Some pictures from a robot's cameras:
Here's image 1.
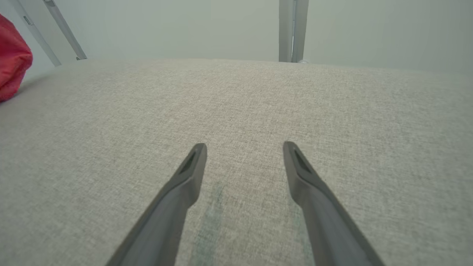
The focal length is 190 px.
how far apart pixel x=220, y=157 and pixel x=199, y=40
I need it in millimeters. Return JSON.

{"answer_mm": 615}

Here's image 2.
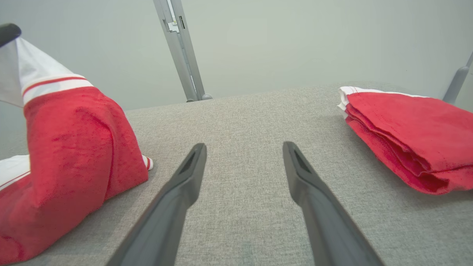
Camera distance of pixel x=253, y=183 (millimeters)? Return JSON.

{"answer_mm": 203}

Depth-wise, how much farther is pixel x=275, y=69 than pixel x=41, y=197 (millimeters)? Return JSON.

{"answer_mm": 529}

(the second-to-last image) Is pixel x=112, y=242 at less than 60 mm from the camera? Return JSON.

{"answer": false}

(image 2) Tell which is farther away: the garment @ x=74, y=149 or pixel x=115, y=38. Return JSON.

{"answer": "pixel x=115, y=38"}

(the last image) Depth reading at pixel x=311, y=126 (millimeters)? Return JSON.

{"answer_mm": 271}

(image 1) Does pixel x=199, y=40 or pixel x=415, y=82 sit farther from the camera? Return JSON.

{"answer": "pixel x=199, y=40"}

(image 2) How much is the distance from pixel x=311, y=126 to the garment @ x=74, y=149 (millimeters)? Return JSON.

{"answer_mm": 268}

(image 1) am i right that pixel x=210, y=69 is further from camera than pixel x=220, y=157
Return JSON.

{"answer": true}

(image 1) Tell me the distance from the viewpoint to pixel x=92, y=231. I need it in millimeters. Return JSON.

{"answer_mm": 115}

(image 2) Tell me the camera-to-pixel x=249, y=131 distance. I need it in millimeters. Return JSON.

{"answer_mm": 278}

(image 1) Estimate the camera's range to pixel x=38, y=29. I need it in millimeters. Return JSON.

{"answer_mm": 768}

